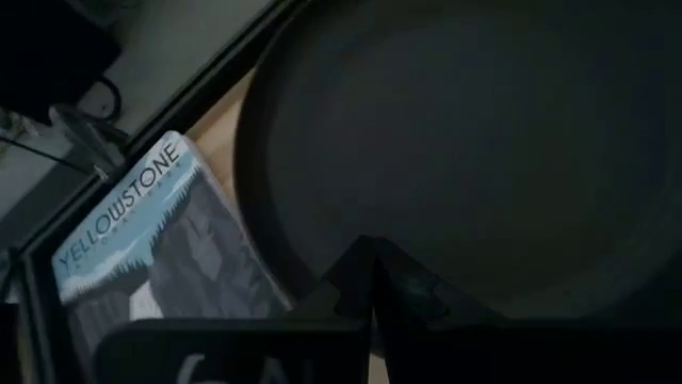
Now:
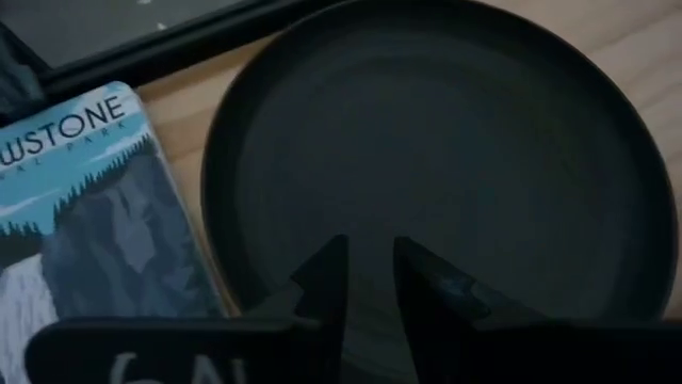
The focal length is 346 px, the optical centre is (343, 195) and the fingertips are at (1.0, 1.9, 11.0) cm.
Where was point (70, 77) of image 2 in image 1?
[139, 140]
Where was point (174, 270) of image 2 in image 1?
[237, 272]
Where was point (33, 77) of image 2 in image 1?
[117, 149]
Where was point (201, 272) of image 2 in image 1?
[259, 270]
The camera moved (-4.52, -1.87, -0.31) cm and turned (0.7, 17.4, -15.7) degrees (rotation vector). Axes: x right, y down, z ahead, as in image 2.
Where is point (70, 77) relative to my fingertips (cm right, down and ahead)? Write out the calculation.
In image 1: (139, 140)
Lens distortion: small
With the camera's turn undone = (139, 140) rotated by (-0.7, -17.4, 15.7) degrees = (-6, 46)
Shift in x = -6 - 70 = -76 px
Pixels from centre = -6 - 343 = -349 px
Depth = (focal length * move right - pixels from centre * move ahead) / shift = (346 * (-4.52) - (-349) * (-0.31)) / (-76) = (-1563.92 - 108.19) / (-76) = -1672.11 / (-76) = 22.0 cm
Right of the camera ~ -17.6 cm
Down from the camera ~ -7.6 cm
From the fingertips = (right, down, depth) - fingertips = (-17.6, -7.6, 22.0) - (1.0, 1.9, 11.0) = (-18.6, -9.5, 11.0) cm
Between the fingers? no
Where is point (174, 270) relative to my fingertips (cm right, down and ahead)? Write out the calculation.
In image 1: (237, 272)
Lens distortion: small
With the camera's turn undone = (237, 272) rotated by (-0.7, -17.4, 15.7) degrees = (85, 237)
Shift in x = 85 - 174 = -89 px
Pixels from centre = 85 - 343 = -258 px
Depth = (focal length * move right - pixels from centre * move ahead) / shift = (346 * (-4.52) - (-258) * (-0.31)) / (-89) = (-1563.92 - 79.98) / (-89) = -1643.9 / (-89) = 18.5 cm
Right of the camera = (x - centre x) * depth / focal length = (174 - 343) * 18.5 / 346 = -9.0 cm
Down from the camera = (y - centre y) * depth / focal length = (270 - 195) * 18.5 / 346 = 4.0 cm
From the fingertips = (right, down, depth) - fingertips = (-9.0, 4.0, 18.5) - (1.0, 1.9, 11.0) = (-10.0, 2.1, 7.5) cm
Between the fingers? no
